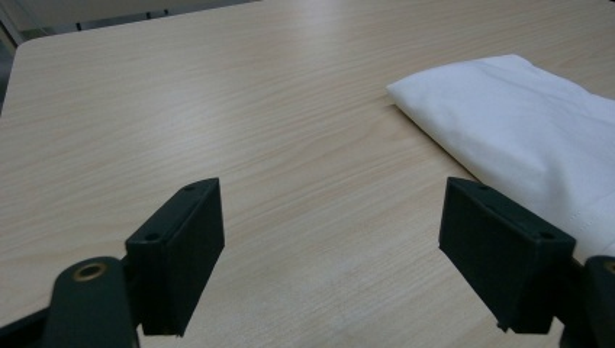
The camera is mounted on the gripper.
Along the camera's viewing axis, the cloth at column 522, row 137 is 0.21 m out.
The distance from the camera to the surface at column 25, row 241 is 0.19 m.
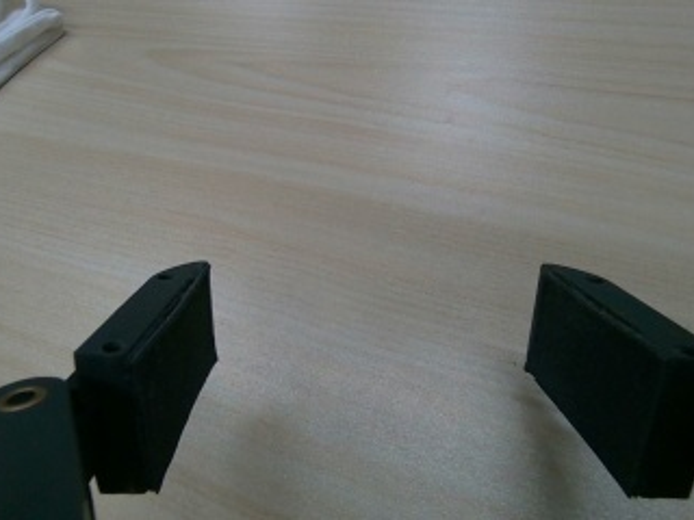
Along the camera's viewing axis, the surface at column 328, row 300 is 0.13 m out.
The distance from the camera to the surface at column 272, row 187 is 0.16 m.
